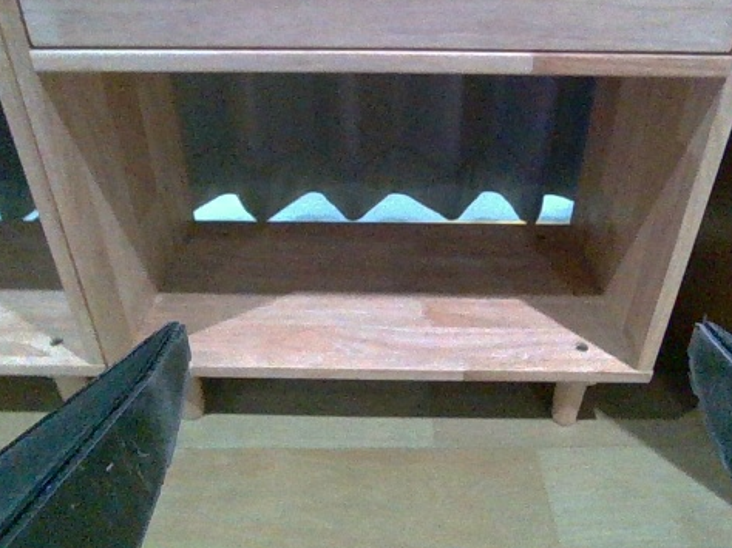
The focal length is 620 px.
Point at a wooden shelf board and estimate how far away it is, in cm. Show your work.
Position in the image: (457, 301)
Edge pixels: (156, 300), (604, 304)
Apparent size = √((604 − 156)² + (304 − 300)²) = 448 px
Real size ≈ 55.3 cm
Distance = focal length × real size ÷ apparent size = 620 × 55.3 ÷ 448 = 76.5 cm
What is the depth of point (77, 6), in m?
0.46
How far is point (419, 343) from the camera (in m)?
0.70
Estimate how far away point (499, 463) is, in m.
0.72
